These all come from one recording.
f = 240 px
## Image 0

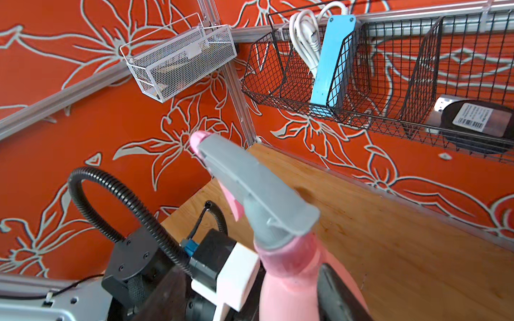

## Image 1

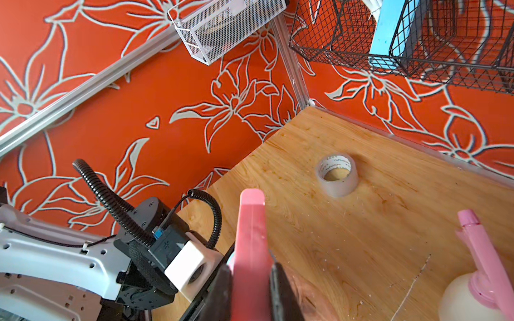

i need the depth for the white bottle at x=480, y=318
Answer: Approximately 27.7 cm
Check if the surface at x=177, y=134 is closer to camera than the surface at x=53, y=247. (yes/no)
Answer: No
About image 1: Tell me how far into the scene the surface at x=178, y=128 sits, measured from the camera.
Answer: Approximately 73.9 cm
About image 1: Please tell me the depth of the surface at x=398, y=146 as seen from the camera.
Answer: Approximately 60.3 cm
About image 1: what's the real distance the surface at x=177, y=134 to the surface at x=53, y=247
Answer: Approximately 46.2 cm
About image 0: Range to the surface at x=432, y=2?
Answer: Approximately 34.9 cm
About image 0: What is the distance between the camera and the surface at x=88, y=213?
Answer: Approximately 22.4 cm
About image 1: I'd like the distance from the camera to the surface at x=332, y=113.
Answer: Approximately 81.9 cm
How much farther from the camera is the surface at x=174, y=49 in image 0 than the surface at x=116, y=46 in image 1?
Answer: 8.9 cm
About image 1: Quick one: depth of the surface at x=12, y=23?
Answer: Approximately 47.4 cm
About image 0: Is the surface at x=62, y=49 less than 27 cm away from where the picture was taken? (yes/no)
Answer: No
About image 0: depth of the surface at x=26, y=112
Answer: Approximately 50.8 cm
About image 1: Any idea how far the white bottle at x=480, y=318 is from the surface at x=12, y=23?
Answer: Approximately 89.1 cm
